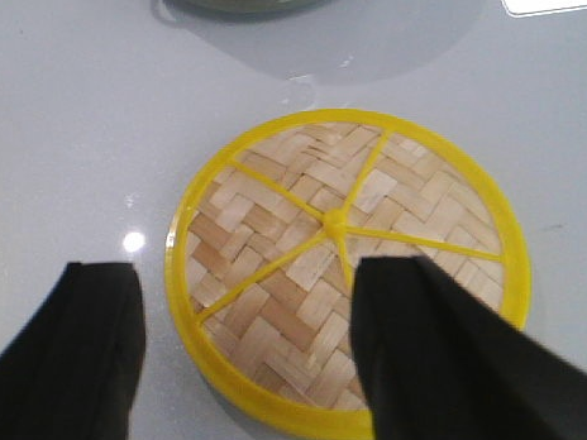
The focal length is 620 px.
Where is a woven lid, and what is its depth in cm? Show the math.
Pixel: (320, 190)
Edge pixels: (201, 369), (470, 161)
Apparent span = √((470 − 201)² + (369 − 161)²) = 340 px
True span ≈ 22.0 cm
Depth = focal length × true span / apparent span = 620 × 22.0 / 340 = 40.1 cm
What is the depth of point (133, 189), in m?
0.467
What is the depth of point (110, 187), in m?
0.471
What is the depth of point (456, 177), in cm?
40.9
